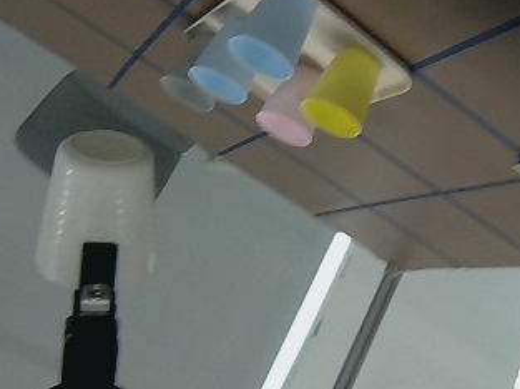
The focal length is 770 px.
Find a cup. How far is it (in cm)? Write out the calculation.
Location: (273, 32)
Edge pixels: (251, 12), (301, 47)
Size in pixels = sqrt((301 - 251)^2 + (47 - 12)^2) = 61 px
True size: about 6.4 cm
Distance = focal length * true size / size in pixels = 770 * 6.4 / 61 = 80.8 cm
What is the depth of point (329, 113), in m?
0.916
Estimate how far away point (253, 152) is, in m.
1.410
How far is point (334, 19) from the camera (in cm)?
86.2
